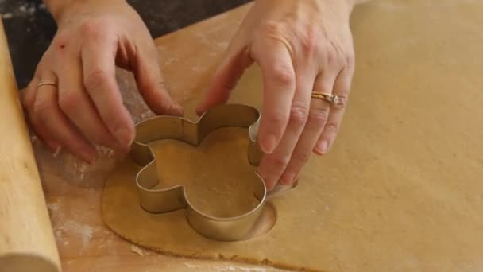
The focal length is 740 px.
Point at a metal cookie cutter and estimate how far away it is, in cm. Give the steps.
Pixel: (195, 139)
Endpoints: (164, 115), (239, 239)
Size in pixels = sqrt((239 - 164)**2 + (239 - 115)**2) = 145 px
True size ~ 9.4 cm
Depth = focal length * true size / size in pixels = 740 * 9.4 / 145 = 48.0 cm
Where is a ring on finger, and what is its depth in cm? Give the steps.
Pixel: (328, 98)
Endpoints: (312, 93), (341, 102)
Size in pixels = sqrt((341 - 312)**2 + (102 - 93)**2) = 30 px
True size ~ 2.0 cm
Depth = focal length * true size / size in pixels = 740 * 2.0 / 30 = 49.3 cm
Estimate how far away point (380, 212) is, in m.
0.48
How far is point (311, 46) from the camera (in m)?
0.48
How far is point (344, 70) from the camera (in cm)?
49.8
